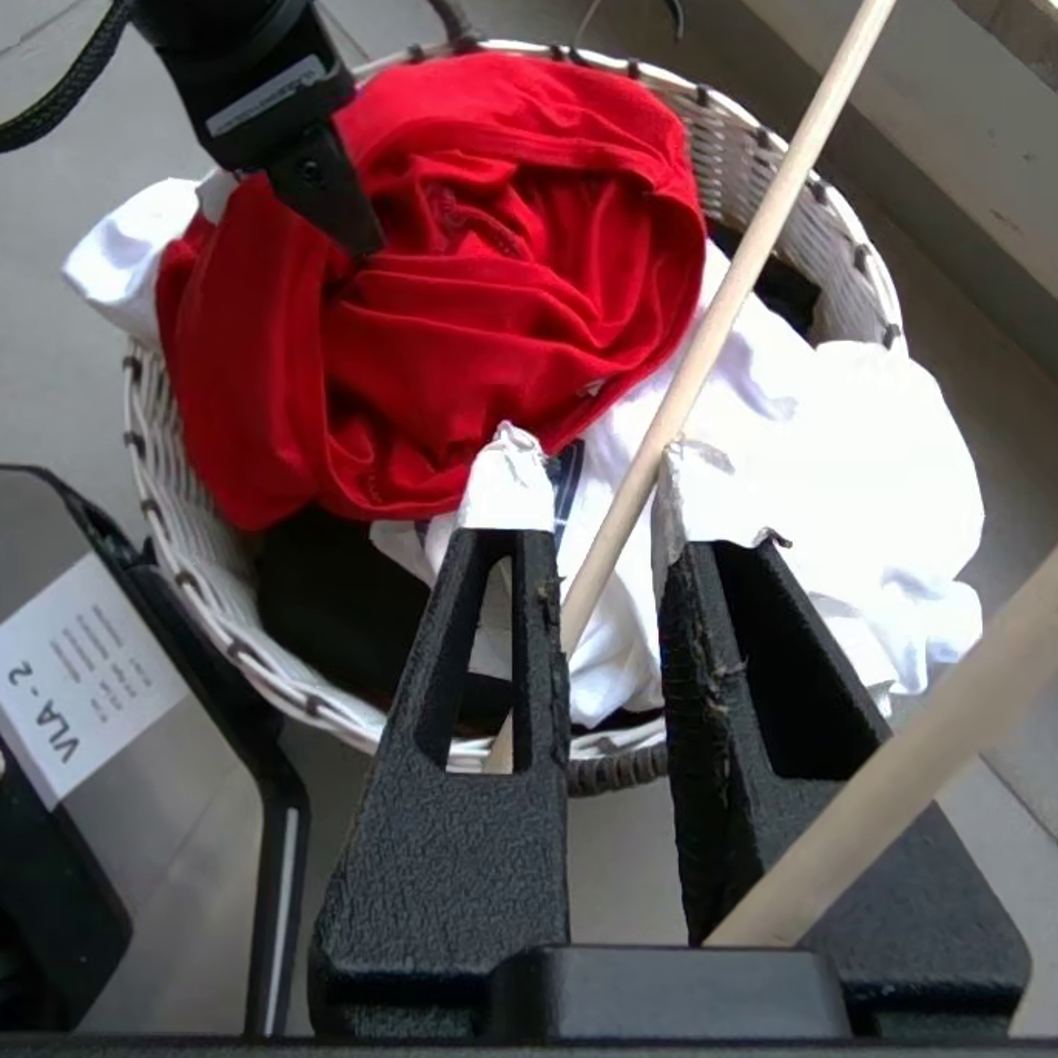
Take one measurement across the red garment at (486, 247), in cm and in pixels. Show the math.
Physical size ≈ 26.5 cm
Edges: (199, 474), (664, 108)
Size in pixels = √((664 − 199)² + (474 − 108)²) = 592 px
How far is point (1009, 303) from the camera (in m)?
0.758
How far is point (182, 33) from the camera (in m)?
0.288
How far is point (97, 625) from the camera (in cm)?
53.8
